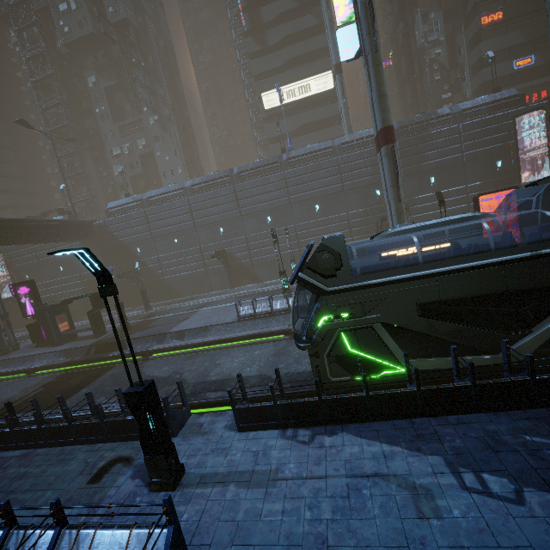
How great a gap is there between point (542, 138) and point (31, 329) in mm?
50835

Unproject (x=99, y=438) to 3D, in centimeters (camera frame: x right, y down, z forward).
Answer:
(-547, 510, 856)

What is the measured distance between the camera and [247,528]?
5035 mm

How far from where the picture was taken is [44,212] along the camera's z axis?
1590 inches

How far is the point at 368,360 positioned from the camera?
28.1 feet

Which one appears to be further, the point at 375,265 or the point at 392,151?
the point at 392,151

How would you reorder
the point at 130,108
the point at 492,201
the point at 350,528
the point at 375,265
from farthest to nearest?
the point at 130,108, the point at 492,201, the point at 375,265, the point at 350,528

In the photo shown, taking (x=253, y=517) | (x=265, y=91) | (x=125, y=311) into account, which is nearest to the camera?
(x=253, y=517)

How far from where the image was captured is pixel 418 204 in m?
29.2

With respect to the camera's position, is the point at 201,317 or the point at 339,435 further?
the point at 201,317

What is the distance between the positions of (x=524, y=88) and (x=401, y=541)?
4950 cm

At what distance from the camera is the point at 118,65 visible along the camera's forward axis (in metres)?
46.9

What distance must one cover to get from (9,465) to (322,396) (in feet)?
32.5

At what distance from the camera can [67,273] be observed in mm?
38156

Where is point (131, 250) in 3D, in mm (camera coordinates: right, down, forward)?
(-18682, -3198, 35906)

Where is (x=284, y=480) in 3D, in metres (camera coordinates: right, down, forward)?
(0.21, 4.38, 5.85)

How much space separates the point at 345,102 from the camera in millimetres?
30844

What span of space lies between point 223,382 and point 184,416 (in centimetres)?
444

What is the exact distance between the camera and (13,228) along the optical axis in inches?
1053

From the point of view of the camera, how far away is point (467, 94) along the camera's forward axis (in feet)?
123

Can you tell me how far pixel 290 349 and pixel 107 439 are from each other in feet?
29.5

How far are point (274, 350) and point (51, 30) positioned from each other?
213ft
